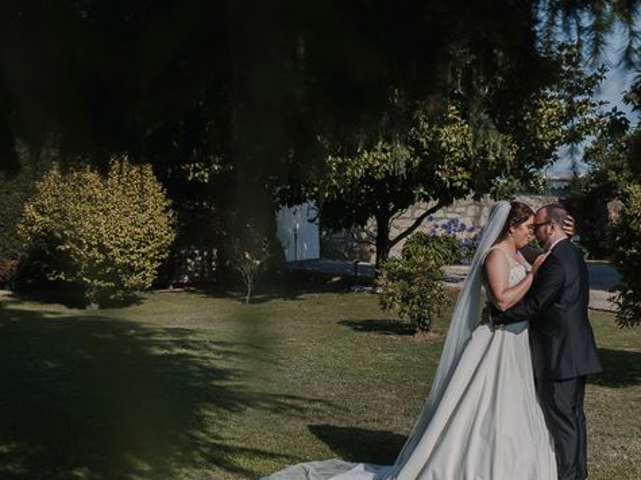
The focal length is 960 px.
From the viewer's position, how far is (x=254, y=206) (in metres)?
3.62

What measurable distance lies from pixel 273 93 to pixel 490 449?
355 cm

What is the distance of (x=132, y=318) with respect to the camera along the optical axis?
1667 centimetres

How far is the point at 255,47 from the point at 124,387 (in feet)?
25.3

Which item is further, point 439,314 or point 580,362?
point 439,314

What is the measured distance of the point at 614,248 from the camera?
32.5ft

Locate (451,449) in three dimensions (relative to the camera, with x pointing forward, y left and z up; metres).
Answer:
(6.01, -0.82, -1.32)

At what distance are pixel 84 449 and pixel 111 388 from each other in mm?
2867

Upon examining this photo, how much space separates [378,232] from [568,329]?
14491mm

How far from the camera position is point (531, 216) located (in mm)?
6356

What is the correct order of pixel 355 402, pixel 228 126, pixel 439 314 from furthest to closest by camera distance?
pixel 439 314 → pixel 355 402 → pixel 228 126

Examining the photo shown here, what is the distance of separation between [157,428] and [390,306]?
21.2 feet

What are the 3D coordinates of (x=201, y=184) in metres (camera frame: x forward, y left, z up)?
(20.06, 2.49, 1.18)

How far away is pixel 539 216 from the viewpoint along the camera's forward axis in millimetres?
6365

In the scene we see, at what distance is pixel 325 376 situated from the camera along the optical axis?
10825 millimetres

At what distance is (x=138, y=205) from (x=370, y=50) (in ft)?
49.2

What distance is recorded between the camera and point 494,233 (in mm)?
6420

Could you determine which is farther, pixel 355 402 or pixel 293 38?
pixel 355 402

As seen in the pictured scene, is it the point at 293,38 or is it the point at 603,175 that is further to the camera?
the point at 603,175

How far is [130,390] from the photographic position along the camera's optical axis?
995 cm

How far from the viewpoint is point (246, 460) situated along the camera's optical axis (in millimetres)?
6955

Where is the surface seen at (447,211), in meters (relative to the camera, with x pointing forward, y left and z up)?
(29.02, -3.83, 0.88)

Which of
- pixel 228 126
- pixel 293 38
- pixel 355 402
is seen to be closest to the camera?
pixel 293 38
